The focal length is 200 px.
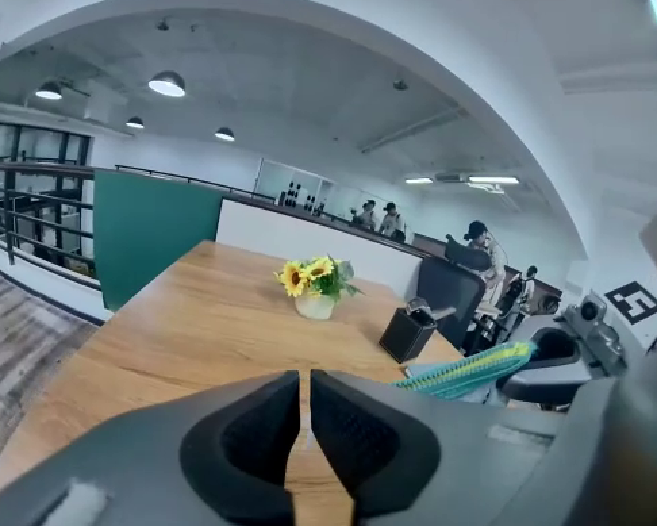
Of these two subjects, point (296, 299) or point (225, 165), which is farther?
point (225, 165)

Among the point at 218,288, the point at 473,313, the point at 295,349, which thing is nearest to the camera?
the point at 295,349

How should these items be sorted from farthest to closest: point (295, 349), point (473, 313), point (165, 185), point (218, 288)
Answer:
point (473, 313) → point (165, 185) → point (218, 288) → point (295, 349)

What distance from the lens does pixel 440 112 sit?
9.033 ft

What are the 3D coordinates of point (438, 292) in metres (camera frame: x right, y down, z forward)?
(0.659, 0.172, 1.147)

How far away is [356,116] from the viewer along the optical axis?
3795 millimetres

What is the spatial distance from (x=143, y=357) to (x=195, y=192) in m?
0.771

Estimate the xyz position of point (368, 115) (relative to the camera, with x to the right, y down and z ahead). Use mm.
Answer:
(852, -2969, 3630)

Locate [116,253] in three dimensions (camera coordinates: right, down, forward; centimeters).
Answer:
(-107.7, -6.1, 73.2)

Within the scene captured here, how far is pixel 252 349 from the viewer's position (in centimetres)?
35.9

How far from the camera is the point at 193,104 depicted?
12.175 ft

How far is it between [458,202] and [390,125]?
2664 millimetres

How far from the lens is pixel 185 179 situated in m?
4.464

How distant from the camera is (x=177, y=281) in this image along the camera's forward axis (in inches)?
18.20

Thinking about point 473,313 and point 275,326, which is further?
point 473,313

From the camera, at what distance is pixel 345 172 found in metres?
5.412

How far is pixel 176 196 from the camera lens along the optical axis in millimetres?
749

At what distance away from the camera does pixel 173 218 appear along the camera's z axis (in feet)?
2.536

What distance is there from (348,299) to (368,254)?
1.214 ft

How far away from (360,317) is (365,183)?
559.9 cm

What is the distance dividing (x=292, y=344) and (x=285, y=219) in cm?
61.3

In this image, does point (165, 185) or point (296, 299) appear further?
point (165, 185)

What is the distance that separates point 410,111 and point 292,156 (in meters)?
3.066
